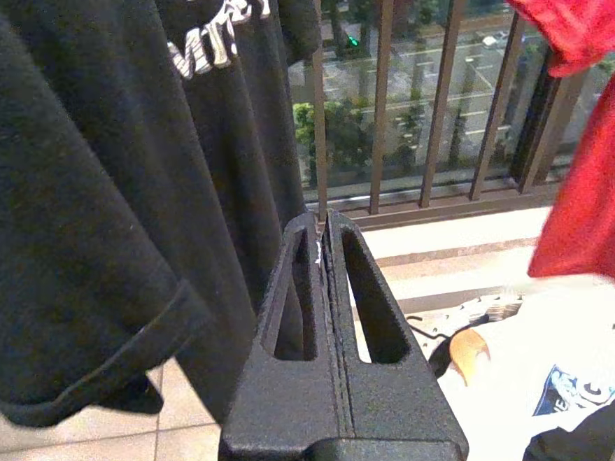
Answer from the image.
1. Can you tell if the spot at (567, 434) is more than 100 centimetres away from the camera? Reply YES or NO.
NO.
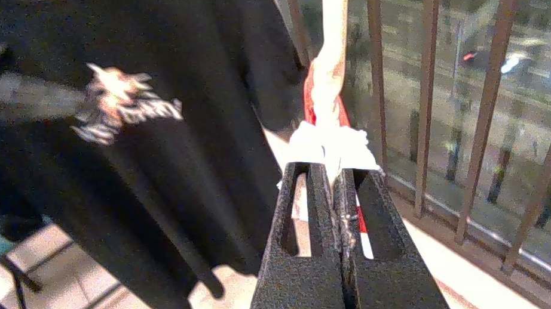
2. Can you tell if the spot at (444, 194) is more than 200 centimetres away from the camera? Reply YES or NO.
NO.
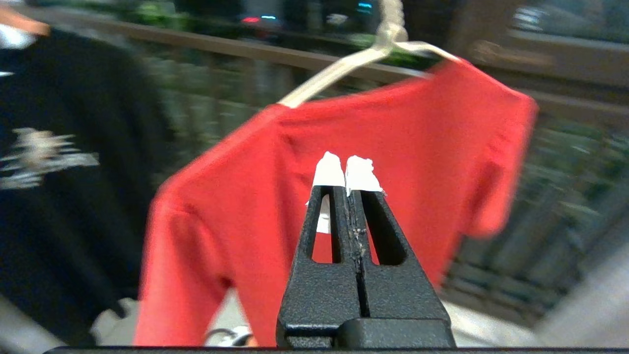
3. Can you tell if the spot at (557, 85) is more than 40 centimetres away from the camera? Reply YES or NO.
YES.
